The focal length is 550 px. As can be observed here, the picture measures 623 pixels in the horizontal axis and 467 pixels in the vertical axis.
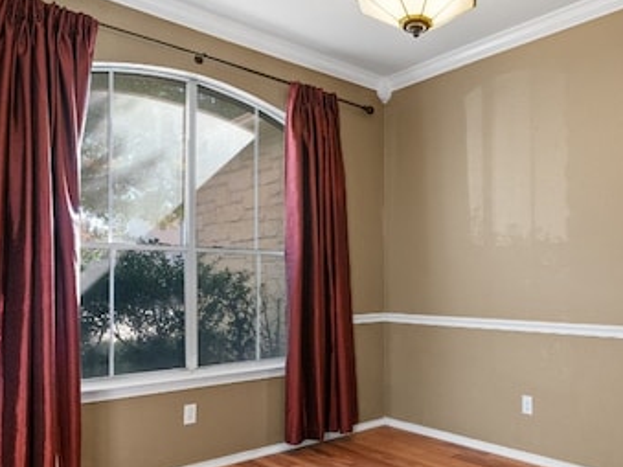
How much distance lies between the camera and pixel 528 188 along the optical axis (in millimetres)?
3392

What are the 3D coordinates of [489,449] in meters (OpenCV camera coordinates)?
(1.20, 1.46, 3.46)

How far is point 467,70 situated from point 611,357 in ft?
7.19

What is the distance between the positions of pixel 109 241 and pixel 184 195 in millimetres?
513

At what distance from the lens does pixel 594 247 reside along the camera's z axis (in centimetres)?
298

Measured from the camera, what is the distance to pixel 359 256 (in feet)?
14.2

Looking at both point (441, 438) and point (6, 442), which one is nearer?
point (6, 442)

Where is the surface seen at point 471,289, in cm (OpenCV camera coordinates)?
(114, 39, 374)

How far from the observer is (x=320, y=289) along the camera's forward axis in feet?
12.5

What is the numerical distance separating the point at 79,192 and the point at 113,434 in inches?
51.9

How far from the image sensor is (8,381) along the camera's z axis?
2834 millimetres

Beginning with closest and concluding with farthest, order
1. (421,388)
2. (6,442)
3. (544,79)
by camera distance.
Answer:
1. (6,442)
2. (544,79)
3. (421,388)

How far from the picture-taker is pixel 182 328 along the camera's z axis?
3.60m

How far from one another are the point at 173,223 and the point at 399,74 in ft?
6.82

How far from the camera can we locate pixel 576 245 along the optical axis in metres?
3.08

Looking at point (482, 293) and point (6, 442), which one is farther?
point (482, 293)

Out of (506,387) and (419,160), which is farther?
(419,160)

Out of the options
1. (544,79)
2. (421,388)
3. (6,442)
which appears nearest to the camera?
(6,442)

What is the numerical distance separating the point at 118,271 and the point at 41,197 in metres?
0.63

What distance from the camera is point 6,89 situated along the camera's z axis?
296 cm

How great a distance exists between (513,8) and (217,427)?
3135 millimetres

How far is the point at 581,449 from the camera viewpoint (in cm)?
294

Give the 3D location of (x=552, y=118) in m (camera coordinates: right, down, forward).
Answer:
(1.50, -0.72, 3.27)
